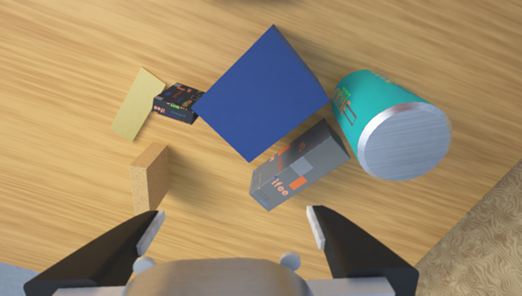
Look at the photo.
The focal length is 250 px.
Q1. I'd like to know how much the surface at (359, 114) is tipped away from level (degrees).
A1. ~90 deg

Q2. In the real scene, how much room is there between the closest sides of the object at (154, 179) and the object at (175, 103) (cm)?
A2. ~7.2 centimetres

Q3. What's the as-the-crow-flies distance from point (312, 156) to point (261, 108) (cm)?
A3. ~8.6 centimetres

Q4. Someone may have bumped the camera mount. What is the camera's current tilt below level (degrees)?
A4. ~62 deg

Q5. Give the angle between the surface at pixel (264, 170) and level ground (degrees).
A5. ~90 deg

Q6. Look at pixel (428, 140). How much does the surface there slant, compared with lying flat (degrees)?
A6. ~0 deg

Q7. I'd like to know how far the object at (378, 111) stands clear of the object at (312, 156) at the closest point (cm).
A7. ~1.2 centimetres

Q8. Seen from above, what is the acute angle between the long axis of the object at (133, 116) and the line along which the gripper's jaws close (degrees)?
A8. ~51 deg

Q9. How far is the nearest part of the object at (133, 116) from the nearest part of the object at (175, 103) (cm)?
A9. ~1.1 centimetres

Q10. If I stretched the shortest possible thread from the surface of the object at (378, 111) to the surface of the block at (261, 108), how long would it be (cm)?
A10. ~2.1 centimetres

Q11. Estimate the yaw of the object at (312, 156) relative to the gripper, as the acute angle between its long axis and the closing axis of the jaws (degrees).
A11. ~42 deg

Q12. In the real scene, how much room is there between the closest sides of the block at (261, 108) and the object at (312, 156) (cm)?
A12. ~4.2 centimetres

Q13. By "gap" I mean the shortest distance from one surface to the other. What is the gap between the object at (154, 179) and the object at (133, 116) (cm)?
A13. ~2.1 centimetres

